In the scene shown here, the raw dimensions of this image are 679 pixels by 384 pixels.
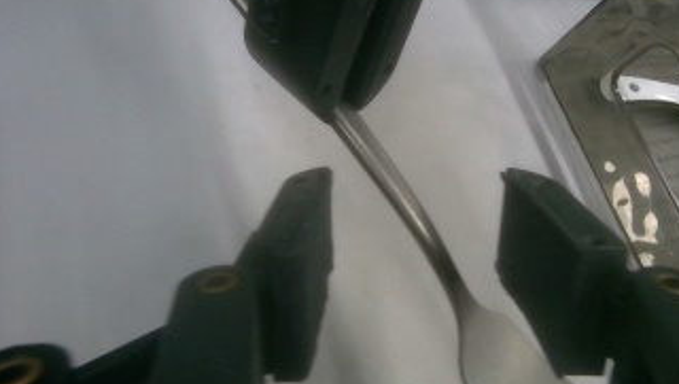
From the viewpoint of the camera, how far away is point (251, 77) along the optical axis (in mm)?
174

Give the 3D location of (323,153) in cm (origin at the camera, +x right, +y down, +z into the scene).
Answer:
(-0.5, -1.4, 17.2)

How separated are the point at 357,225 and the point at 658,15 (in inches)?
5.79

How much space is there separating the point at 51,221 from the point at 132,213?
0.020 metres

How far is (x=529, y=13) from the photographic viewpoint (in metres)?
0.249

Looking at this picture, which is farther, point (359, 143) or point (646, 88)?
point (646, 88)

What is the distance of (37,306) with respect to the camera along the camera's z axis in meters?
0.126

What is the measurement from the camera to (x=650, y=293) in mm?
62

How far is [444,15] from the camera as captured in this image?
0.736ft

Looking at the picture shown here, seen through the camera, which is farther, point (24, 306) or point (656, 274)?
point (24, 306)

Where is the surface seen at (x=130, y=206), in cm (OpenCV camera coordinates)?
(-6.2, 0.4, 14.3)

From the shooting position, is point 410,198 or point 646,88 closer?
point 410,198

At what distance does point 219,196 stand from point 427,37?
12.6 centimetres

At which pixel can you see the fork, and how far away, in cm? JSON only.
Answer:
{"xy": [425, 236], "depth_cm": 10.5}

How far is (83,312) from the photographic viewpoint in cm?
12.9

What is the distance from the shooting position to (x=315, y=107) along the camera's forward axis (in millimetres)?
94

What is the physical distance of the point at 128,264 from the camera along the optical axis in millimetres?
137

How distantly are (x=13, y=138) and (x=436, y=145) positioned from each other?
0.145 meters
